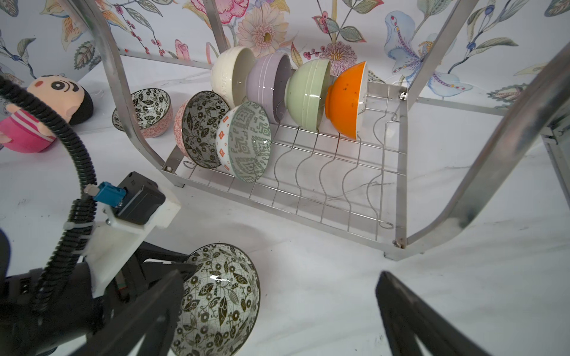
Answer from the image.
My fingers need to get to the leaf-patterned bowl at (222,294). Left or right, up or down, forward or back, by how much each?
Options: left: 7 centimeters / up: 18 centimeters / forward: 11 centimeters | right: 7 centimeters / up: 18 centimeters / forward: 11 centimeters | left: 7 centimeters / down: 18 centimeters / forward: 11 centimeters | right: 7 centimeters / down: 18 centimeters / forward: 11 centimeters
Answer: left: 7 centimeters / down: 18 centimeters / forward: 11 centimeters
